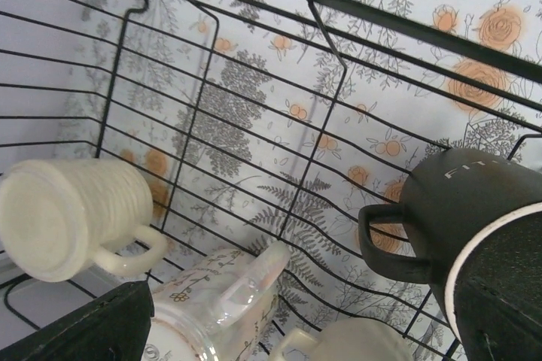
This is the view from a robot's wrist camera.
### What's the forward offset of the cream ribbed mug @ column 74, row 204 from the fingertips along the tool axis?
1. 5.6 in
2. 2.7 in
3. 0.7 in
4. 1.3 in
1

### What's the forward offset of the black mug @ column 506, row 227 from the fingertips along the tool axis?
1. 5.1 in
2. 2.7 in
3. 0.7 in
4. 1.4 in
4

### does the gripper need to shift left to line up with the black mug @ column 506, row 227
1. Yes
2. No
2

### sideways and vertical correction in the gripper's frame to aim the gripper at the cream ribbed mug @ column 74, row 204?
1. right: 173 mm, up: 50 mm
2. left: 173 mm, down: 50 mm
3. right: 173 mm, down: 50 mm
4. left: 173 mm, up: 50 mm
2

